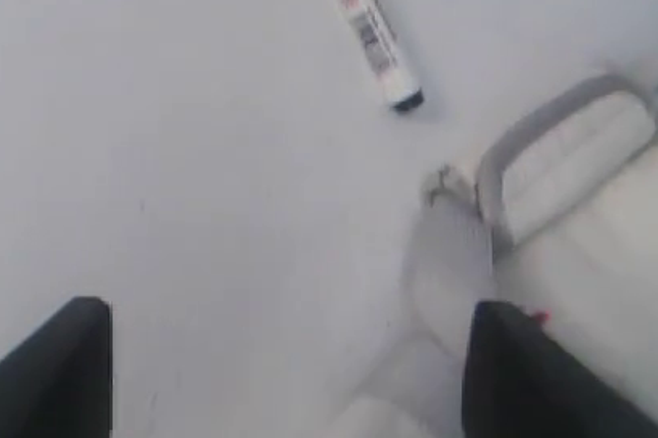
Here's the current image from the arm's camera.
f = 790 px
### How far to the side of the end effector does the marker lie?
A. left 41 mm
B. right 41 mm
B

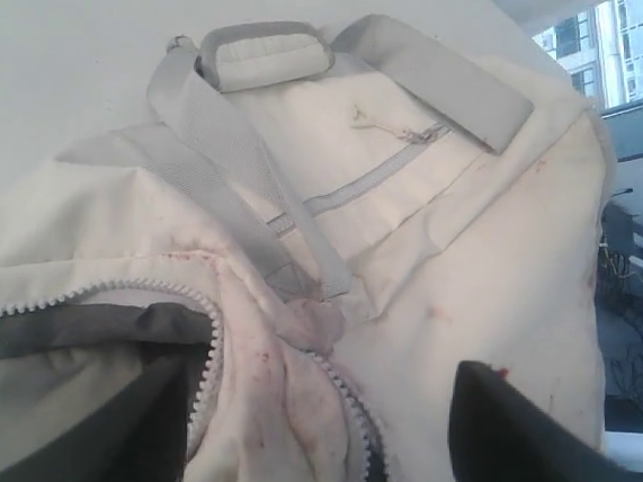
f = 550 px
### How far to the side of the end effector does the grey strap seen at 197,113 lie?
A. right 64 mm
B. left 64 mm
B

